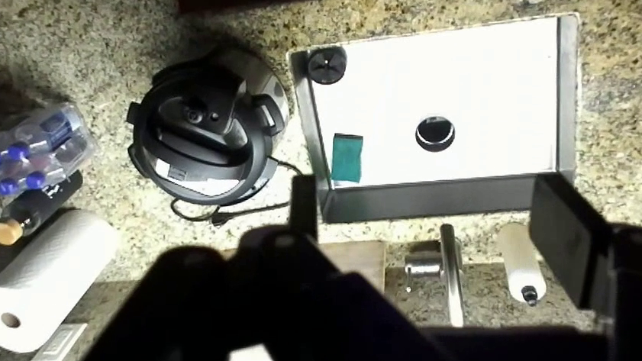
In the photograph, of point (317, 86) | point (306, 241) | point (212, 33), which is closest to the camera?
point (306, 241)

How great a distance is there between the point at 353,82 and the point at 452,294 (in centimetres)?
54.2

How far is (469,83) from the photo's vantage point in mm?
1192

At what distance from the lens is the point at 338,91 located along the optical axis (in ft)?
4.046

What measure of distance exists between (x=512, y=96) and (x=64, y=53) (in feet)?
3.040

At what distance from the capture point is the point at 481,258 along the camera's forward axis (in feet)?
3.955

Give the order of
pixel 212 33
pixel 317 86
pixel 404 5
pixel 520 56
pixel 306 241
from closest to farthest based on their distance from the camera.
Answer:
pixel 306 241
pixel 404 5
pixel 212 33
pixel 520 56
pixel 317 86

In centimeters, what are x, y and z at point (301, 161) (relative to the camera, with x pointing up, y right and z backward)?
(4.0, -4.1, -115.8)

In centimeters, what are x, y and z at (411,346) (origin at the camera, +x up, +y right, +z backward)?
(-2.5, 1.3, -8.4)

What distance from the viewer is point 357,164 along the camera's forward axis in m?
1.294

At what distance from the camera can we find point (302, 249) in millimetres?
123

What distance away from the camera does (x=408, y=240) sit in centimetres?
121.4

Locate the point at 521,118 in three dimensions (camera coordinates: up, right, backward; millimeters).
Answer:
(135, 435, -1203)

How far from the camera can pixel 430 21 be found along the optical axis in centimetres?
98.2

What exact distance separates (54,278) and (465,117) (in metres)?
0.921

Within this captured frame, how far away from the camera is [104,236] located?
4.229 ft

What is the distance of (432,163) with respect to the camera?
1.298 meters

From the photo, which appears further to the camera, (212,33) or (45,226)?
(45,226)

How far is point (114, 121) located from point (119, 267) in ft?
1.283

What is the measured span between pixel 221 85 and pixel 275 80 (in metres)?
0.171

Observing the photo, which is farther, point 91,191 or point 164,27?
point 91,191

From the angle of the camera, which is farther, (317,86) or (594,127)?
(317,86)

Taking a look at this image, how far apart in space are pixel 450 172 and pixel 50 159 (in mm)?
849
